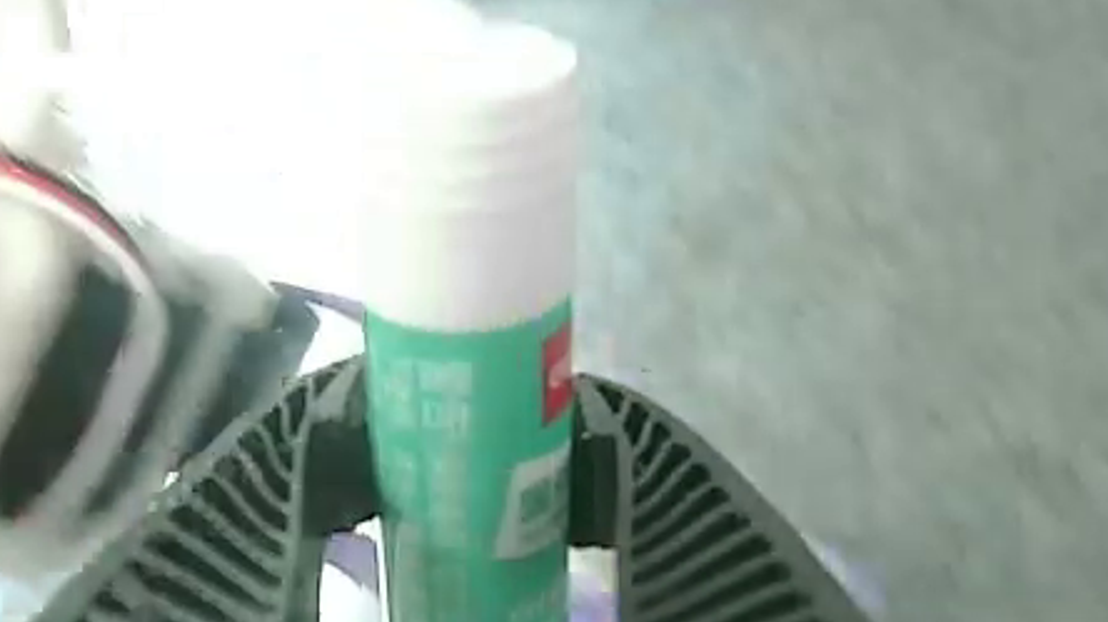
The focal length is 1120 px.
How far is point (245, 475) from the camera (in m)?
0.11
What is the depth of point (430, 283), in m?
0.10
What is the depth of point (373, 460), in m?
0.12
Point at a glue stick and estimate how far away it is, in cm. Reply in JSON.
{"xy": [467, 256], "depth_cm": 10.4}
